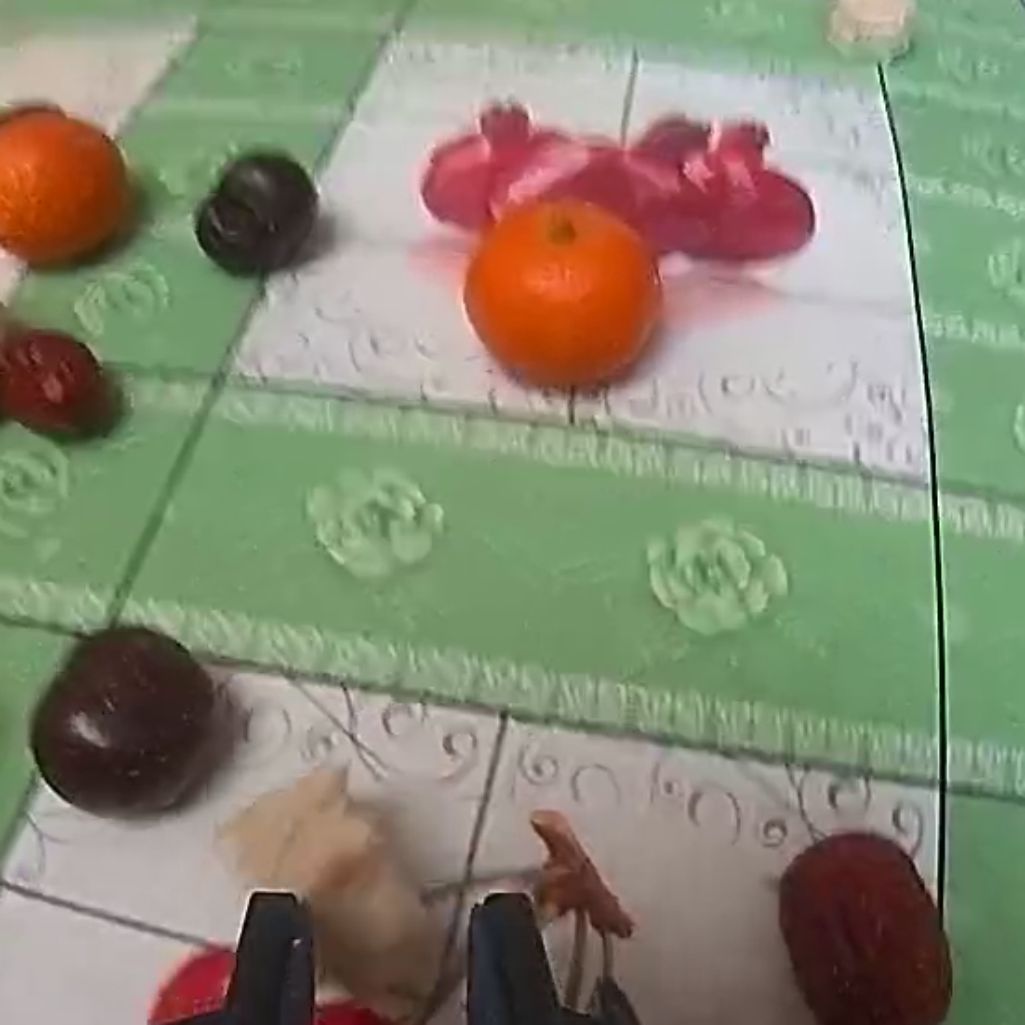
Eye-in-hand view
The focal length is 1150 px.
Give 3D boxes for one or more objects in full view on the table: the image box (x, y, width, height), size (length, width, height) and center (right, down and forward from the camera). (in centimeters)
- dark round fruit: [30, 627, 190, 188]; [2.5, 2.2, 2.0]; [-5.3, 3.2, 15.3] cm

